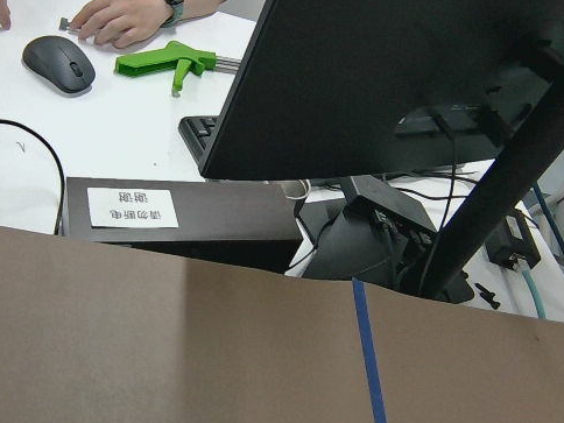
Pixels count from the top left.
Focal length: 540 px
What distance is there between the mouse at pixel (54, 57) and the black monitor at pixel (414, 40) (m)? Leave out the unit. 0.477
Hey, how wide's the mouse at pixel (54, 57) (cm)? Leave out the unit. 6.4
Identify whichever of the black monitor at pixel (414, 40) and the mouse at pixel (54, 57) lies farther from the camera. mouse
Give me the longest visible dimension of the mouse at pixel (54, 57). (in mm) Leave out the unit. 96
